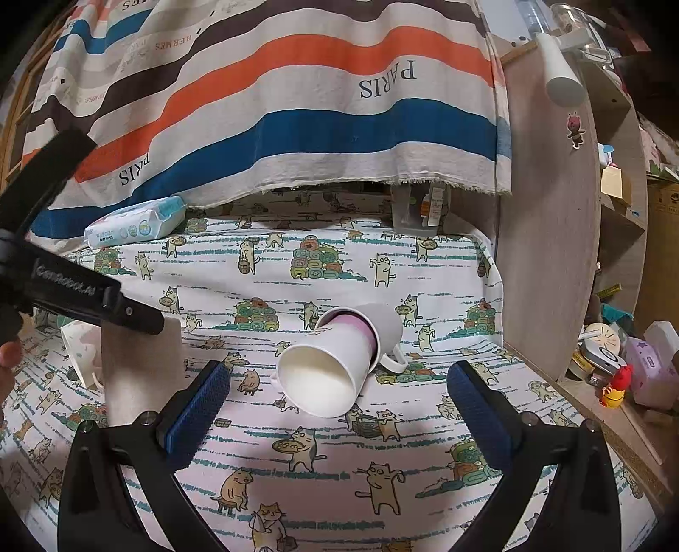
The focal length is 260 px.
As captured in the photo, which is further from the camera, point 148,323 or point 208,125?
point 208,125

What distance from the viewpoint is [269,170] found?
0.315 m

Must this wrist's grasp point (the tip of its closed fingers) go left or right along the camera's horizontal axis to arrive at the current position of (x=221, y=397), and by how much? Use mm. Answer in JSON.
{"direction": "left", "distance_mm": 53}

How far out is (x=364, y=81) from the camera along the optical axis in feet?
1.068

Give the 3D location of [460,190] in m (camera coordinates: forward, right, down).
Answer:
(0.459, 0.242, -0.193)

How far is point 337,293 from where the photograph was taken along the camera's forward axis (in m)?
0.390

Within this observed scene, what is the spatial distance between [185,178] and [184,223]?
95mm

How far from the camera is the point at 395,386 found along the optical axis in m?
0.279

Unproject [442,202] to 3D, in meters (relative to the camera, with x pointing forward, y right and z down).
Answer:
(0.373, 0.162, -0.131)

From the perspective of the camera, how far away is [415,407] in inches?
9.59

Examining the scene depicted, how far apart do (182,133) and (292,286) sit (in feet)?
1.136

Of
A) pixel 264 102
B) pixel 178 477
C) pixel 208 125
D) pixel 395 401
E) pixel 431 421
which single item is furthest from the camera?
pixel 208 125

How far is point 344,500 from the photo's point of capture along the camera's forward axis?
0.456 ft

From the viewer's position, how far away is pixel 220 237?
1.182ft

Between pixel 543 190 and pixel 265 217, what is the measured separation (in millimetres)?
471

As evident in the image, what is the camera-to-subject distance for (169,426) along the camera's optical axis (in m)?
0.061

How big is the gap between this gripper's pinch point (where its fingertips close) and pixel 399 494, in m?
0.125

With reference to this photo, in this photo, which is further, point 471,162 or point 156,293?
point 156,293

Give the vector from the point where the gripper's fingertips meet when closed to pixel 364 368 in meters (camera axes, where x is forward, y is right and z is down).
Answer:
(0.104, 0.022, 0.039)

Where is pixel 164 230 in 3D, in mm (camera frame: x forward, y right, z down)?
(365, -298, -95)

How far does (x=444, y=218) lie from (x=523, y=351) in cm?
24.8

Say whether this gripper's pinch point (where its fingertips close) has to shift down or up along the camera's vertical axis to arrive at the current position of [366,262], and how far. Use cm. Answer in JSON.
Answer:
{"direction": "up", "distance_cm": 7.2}

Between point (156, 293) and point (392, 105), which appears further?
point (156, 293)

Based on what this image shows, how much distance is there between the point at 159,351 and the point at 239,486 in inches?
4.66

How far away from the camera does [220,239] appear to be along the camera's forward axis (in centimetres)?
35.9

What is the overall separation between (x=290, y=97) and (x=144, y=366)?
353 mm

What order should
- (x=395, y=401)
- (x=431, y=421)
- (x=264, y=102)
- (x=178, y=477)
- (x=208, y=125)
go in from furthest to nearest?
(x=208, y=125) → (x=264, y=102) → (x=395, y=401) → (x=431, y=421) → (x=178, y=477)
